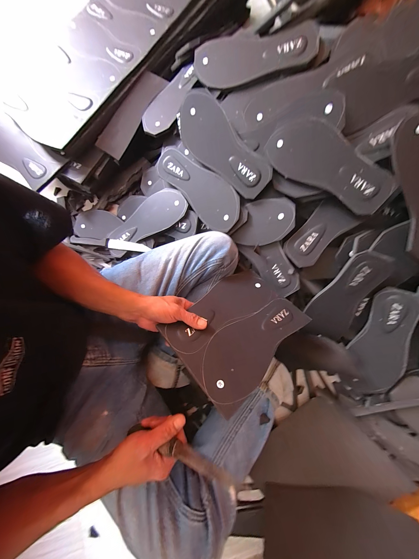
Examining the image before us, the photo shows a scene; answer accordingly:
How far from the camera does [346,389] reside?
0.473 m

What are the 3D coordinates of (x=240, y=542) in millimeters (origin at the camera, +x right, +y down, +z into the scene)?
(70, 586, 425)

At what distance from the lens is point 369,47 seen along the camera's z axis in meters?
0.339

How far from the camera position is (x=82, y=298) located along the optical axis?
316 mm

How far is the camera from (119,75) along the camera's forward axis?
47.8 cm

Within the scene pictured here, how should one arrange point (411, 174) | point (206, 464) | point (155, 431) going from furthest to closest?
point (411, 174) → point (155, 431) → point (206, 464)

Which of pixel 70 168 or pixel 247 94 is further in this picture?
pixel 70 168

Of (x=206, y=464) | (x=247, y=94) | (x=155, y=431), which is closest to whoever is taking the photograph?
(x=206, y=464)

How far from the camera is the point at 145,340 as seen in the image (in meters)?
0.401

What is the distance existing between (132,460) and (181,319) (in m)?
0.192

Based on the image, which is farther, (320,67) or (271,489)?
(271,489)

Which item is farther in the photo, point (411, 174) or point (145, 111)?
point (145, 111)

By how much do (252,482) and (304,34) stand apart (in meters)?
0.944

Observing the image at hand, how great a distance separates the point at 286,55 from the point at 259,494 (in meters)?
0.945

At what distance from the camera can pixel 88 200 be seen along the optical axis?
59.1 centimetres

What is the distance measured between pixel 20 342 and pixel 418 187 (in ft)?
2.169

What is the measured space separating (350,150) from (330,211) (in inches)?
4.31

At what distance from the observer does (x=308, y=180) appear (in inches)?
15.62

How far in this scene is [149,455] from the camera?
25.6cm

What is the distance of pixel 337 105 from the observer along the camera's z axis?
0.347 m

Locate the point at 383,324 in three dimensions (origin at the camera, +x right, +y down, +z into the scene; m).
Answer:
(0.380, 0.097, 0.416)

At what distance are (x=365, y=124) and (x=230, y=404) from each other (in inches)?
21.50

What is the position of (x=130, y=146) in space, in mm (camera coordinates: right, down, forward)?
(-212, -358, 513)
